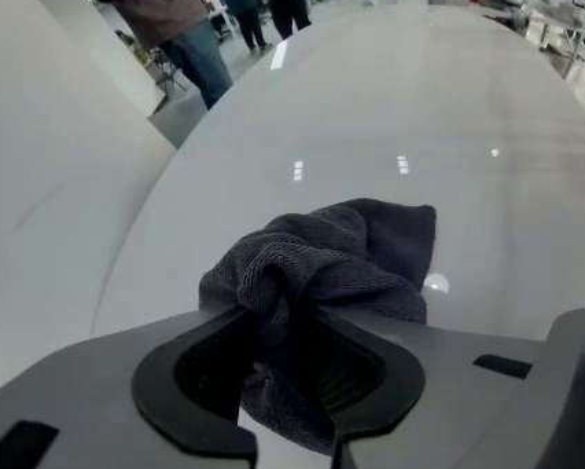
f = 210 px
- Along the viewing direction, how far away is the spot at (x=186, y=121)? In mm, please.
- 1809 mm.
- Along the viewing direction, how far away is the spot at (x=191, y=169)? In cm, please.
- 21.2 cm.
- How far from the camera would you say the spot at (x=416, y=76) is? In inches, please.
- 6.6 in.
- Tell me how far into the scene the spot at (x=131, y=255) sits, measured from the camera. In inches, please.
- 7.6 in.
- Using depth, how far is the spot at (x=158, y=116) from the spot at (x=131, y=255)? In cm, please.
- 292.0 cm.
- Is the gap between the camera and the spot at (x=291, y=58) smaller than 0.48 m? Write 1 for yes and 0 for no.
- 1
